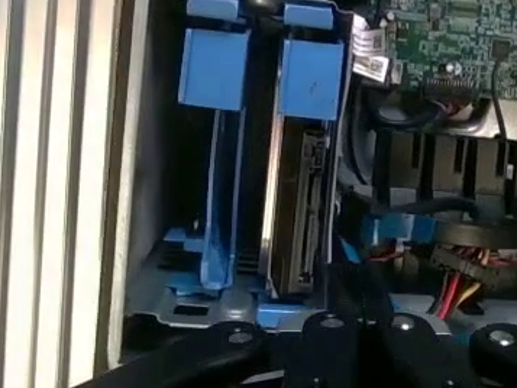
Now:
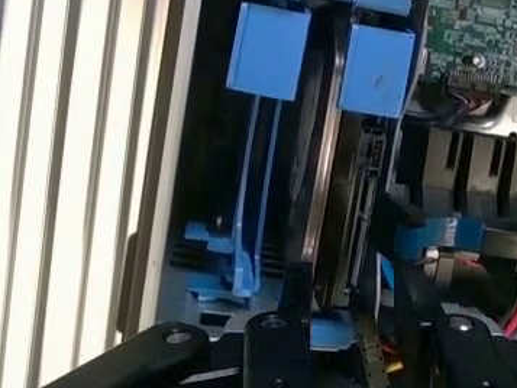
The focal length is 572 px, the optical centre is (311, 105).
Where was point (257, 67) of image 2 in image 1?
[204, 83]
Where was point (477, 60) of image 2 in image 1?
[451, 67]
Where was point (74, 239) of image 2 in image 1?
[92, 257]
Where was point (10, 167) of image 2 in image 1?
[33, 193]
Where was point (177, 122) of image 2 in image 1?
[132, 133]
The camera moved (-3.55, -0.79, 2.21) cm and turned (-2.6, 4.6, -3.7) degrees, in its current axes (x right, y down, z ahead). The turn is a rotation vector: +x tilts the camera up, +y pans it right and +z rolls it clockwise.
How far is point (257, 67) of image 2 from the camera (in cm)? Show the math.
In image 1: (204, 83)
Lens distortion: small
Corrected for the turn = (204, 83) rotated by (2.6, -4.6, 3.7) degrees = (158, 48)
Parallax in x = 158 − 257 = -99 px
Pixels from centre = 158 − 311 = -153 px
Depth = (focal length × move right − pixels from centre × move ahead) / parallax = (572 × (-3.55) − (-153) × 2.21) / (-99) = (-2030.6 − (-338.13)) / (-99) = -1692.47 / (-99) = 17.1 cm
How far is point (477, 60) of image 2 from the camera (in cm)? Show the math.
In image 1: (451, 67)
Lens distortion: small
Corrected for the turn = (451, 67) rotated by (2.6, -4.6, 3.7) degrees = (407, 49)
Parallax in x = 407 − 477 = -70 px
Pixels from centre = 407 − 311 = 96 px
Depth = (focal length × move right − pixels from centre × move ahead) / parallax = (572 × (-3.55) − 96 × 2.21) / (-70) = (-2030.6 − 212.16) / (-70) = -2242.76 / (-70) = 32.0 cm
